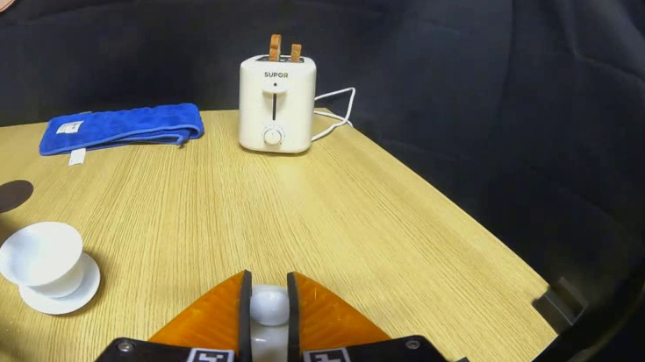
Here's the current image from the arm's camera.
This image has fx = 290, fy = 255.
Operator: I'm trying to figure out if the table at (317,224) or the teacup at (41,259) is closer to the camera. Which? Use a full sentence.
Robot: Of the two, the table at (317,224) and the teacup at (41,259), the one nearest the camera is the teacup.
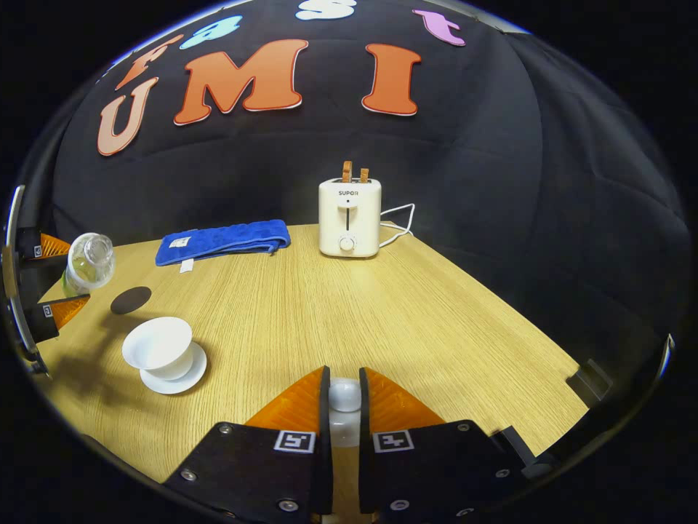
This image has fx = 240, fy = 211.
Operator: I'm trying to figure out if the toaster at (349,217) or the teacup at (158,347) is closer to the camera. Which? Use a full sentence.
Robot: Of the two, the toaster at (349,217) and the teacup at (158,347), the one nearest the camera is the teacup.
